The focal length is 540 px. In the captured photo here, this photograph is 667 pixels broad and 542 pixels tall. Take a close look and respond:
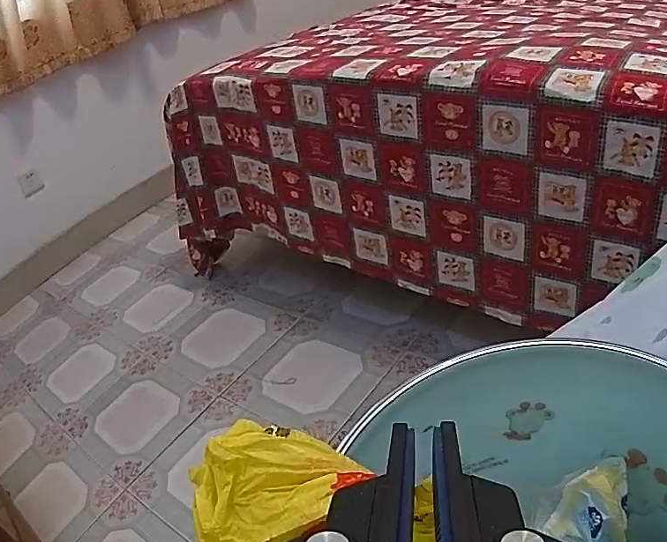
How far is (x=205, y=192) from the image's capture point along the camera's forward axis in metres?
1.358

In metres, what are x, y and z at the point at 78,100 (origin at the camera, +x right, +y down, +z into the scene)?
(-0.964, -0.634, 1.797)

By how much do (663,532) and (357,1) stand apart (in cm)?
301.0

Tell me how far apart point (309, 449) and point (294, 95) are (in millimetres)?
949

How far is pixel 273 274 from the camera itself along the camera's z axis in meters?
1.521

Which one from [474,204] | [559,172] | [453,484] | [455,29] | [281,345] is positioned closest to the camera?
[453,484]

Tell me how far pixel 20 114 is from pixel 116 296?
29.80 inches

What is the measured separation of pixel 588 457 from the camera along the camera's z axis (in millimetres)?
298

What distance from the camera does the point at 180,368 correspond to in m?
1.275

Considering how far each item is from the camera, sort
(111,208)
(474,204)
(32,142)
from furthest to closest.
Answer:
1. (111,208)
2. (32,142)
3. (474,204)

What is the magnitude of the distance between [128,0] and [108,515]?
1737mm

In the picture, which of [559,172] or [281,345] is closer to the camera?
[559,172]

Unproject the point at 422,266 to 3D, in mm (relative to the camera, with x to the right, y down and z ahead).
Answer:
(169, -9, 1034)

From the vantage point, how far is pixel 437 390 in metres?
0.277

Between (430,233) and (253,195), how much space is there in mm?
478

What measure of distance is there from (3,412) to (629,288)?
4.924 feet

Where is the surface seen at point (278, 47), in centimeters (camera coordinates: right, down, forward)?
(-15.2, -55.8, 128.0)

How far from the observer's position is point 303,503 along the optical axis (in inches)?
4.80

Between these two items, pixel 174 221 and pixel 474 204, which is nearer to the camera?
pixel 474 204

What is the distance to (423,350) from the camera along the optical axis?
1.150 m

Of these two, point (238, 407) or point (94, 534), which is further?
point (238, 407)

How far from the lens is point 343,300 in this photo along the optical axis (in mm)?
1350

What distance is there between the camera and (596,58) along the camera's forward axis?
0.713 m
